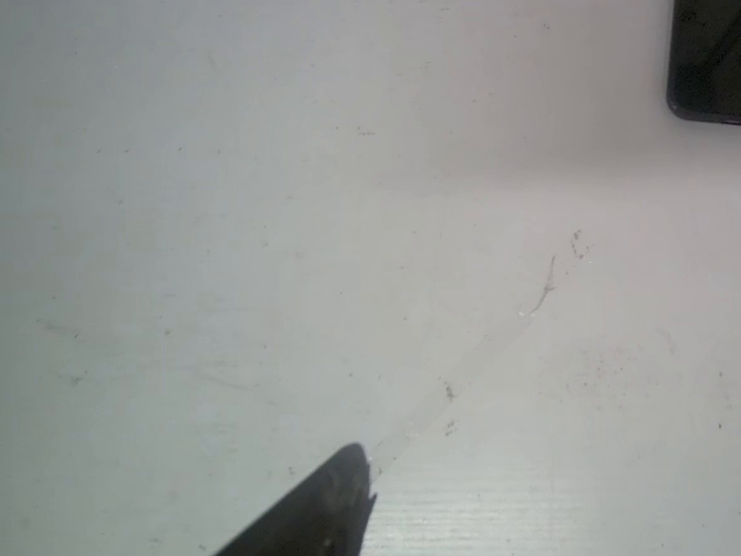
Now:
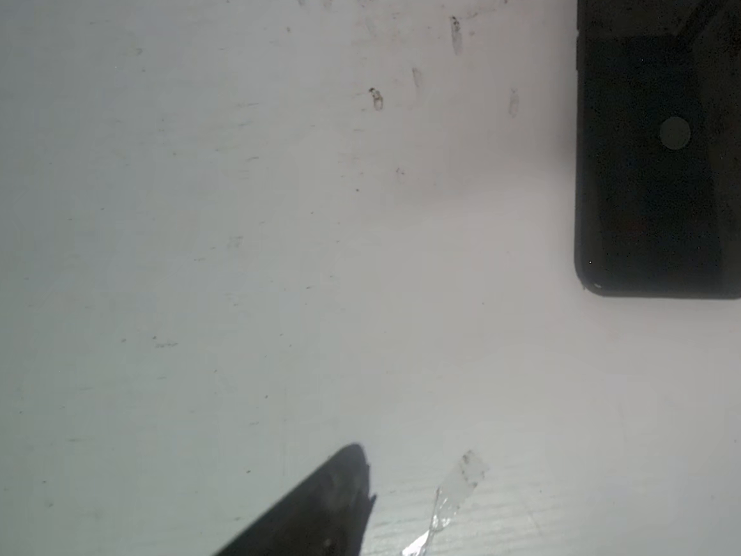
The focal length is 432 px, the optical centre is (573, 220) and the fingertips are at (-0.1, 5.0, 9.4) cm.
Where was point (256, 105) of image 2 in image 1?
out of view
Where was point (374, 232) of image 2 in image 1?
[523, 64]
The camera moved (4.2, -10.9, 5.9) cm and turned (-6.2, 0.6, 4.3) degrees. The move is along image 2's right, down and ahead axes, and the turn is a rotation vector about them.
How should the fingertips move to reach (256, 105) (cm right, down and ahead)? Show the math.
Match in image 1: out of view, so can't triangulate
Depth by eye ≈ 16.9 cm
Right of the camera ≈ -12.5 cm
Down from the camera ≈ -4.3 cm
Offset = (right, down, depth) - fingertips = (-12.5, -4.3, 16.9) - (-0.1, 5.0, 9.4) = (-12.4, -9.3, 7.5) cm
Would closing now pinch that exact spot? no
